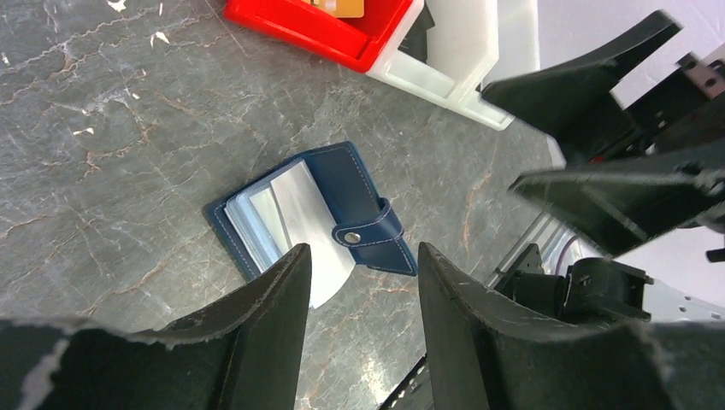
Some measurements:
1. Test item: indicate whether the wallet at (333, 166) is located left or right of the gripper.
left
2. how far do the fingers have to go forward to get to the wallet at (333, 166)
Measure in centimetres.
10.1 cm
